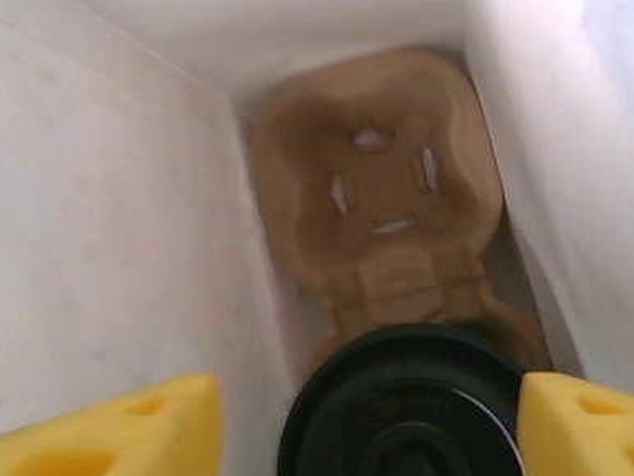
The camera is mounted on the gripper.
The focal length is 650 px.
- Someone says the brown cup carrier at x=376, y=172 is farther from the camera than the round black lid. Are they right?
- yes
- If the items were listed from top to bottom as they appear in the image, would the brown cup carrier come after the round black lid?
- no
